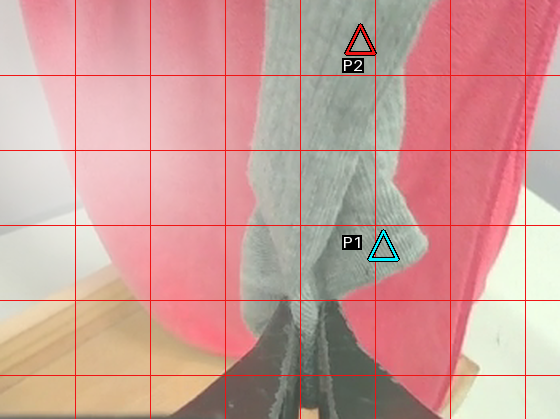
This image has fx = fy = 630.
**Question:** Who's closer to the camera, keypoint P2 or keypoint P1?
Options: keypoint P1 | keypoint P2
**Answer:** keypoint P2

